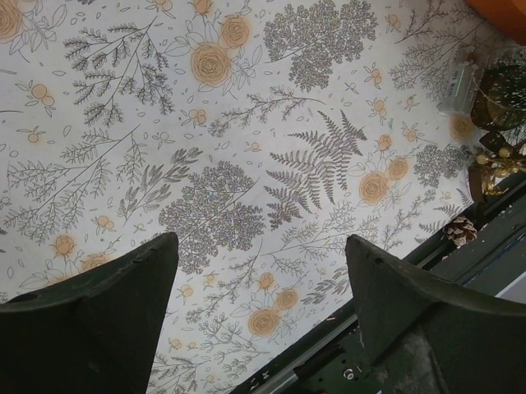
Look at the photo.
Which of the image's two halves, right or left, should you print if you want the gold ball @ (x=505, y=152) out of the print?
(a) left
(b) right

a

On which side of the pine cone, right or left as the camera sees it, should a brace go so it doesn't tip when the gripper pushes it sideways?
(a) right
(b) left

a

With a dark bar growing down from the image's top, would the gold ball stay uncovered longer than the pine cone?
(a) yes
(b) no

b

